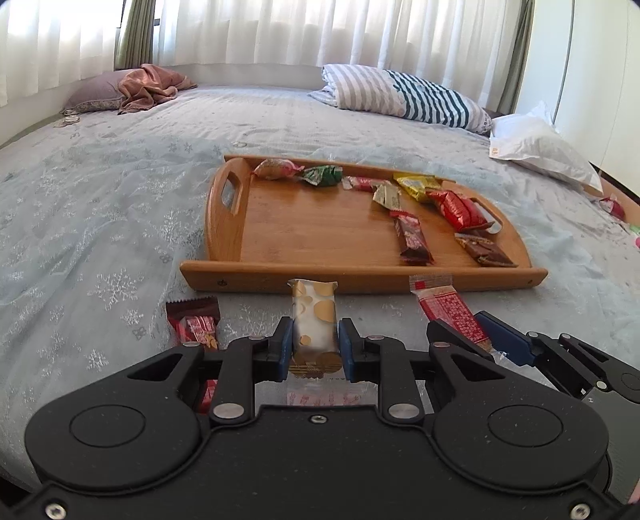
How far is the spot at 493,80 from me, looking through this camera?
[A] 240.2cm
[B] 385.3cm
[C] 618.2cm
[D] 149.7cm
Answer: D
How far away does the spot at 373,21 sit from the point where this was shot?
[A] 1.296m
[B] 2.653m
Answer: A
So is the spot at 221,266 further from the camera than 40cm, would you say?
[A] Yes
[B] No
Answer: B
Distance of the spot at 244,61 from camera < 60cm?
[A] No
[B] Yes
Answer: A
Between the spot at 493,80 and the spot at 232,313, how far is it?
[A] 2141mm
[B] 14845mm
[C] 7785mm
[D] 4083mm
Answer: A
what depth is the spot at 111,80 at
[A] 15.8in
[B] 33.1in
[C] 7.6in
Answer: B
